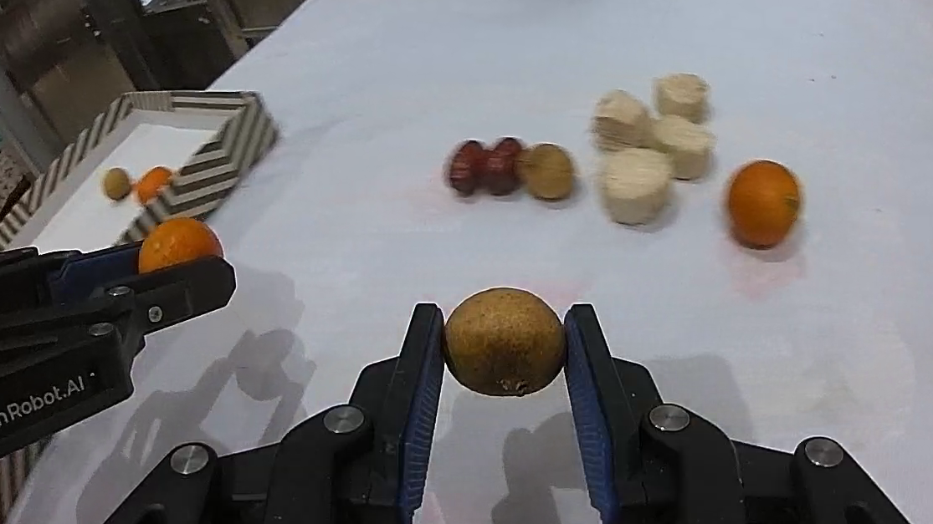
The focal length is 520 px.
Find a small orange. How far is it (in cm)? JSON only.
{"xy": [766, 190], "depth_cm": 17.4}
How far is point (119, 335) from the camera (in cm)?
9.7
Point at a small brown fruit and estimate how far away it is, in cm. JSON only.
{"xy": [505, 338], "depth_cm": 11.0}
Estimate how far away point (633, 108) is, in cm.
23.0
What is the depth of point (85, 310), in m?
0.103
